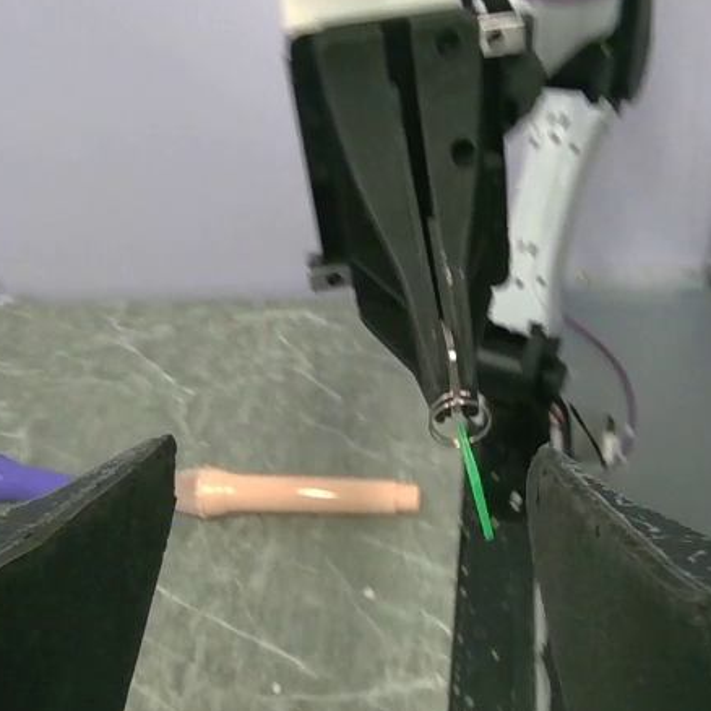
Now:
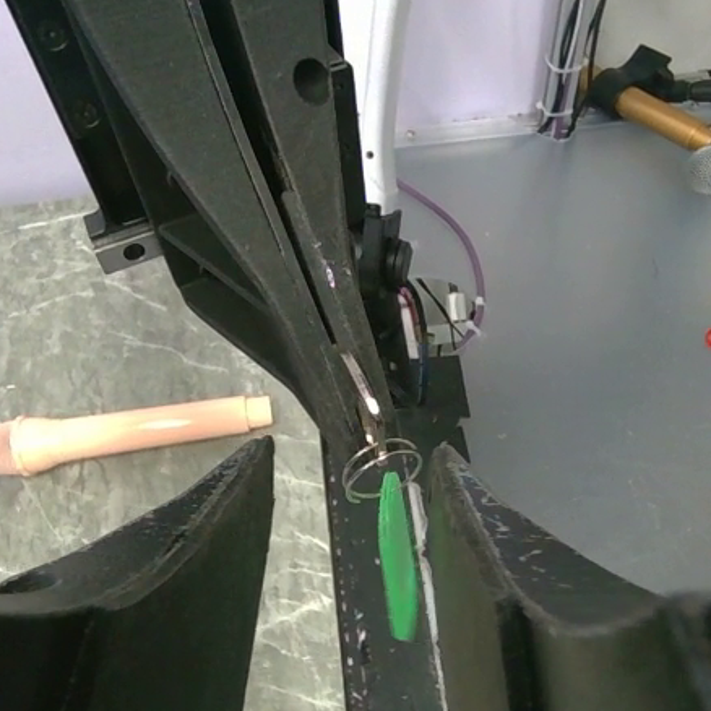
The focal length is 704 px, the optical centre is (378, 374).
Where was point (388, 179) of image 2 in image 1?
[555, 307]
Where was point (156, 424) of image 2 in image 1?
[317, 492]
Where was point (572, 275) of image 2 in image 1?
out of view
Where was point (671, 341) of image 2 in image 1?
out of view
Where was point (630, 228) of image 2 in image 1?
out of view
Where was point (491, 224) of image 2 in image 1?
[650, 365]
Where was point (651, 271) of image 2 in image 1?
out of view
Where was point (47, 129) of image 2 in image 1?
[273, 242]
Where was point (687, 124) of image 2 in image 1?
out of view
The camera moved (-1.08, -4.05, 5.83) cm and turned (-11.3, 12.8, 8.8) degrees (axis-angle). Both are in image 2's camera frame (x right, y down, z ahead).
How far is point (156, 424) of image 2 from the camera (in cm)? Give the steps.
Match in image 1: (317, 492)
Lens distortion: small
Corrected for the turn = (317, 492) rotated by (11.3, -12.8, -8.8) degrees = (164, 375)
Parallax in y = 375 - 424 = -49 px
Pixels from centre = 375 - 374 = 1 px
Depth = (focal length · move down - pixels from centre · move ahead) / parallax = (704 · (-4.05) - 1 · 5.83) / (-49) = (-2851.2 - 5.83) / (-49) = -2857.03 / (-49) = 58.3 cm
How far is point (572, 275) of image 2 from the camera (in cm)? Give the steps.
Match in image 1: out of view, so can't triangulate
Depth by eye ≈ 67.8 cm
